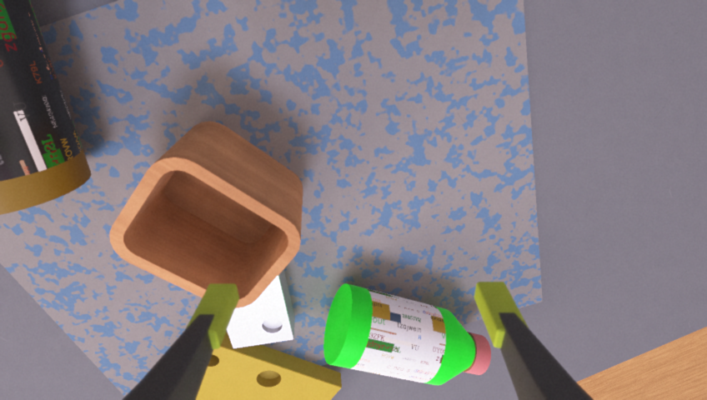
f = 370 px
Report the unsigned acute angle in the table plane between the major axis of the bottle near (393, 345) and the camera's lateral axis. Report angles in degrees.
22°.

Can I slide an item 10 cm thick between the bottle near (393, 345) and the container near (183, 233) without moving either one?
No.

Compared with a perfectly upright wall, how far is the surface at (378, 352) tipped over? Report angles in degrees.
75°.

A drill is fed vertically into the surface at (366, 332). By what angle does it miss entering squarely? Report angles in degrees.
37°.

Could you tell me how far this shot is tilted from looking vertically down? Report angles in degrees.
27°.

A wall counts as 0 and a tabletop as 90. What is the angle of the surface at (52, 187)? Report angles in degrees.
27°.

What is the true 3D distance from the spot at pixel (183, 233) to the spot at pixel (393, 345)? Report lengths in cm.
15 cm.

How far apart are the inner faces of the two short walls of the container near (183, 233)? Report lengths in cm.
7 cm.

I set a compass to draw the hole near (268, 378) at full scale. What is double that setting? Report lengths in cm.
2 cm.

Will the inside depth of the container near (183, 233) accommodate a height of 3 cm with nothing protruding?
Yes.

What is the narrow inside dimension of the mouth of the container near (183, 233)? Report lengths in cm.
5 cm.

